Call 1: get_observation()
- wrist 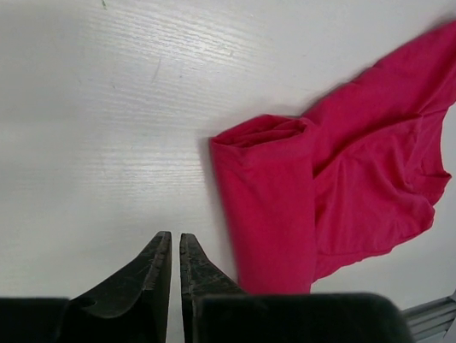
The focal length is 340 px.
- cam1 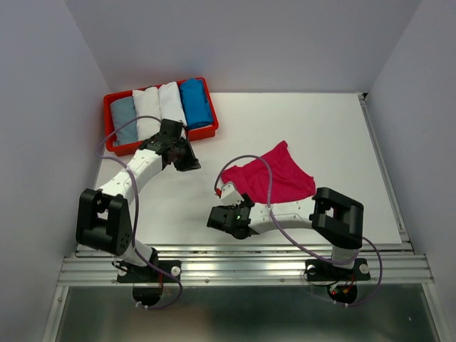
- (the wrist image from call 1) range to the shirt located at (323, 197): 31.6 cm
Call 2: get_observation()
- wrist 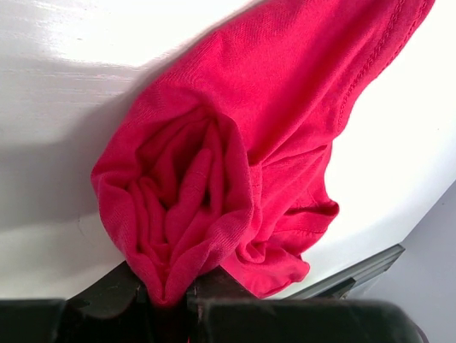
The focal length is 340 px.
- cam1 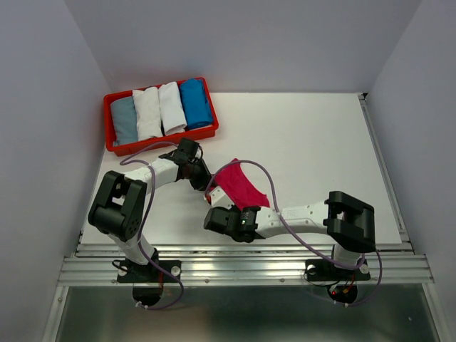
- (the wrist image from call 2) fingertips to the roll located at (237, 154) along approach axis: 1.5 cm
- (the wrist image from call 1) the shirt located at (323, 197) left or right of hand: right
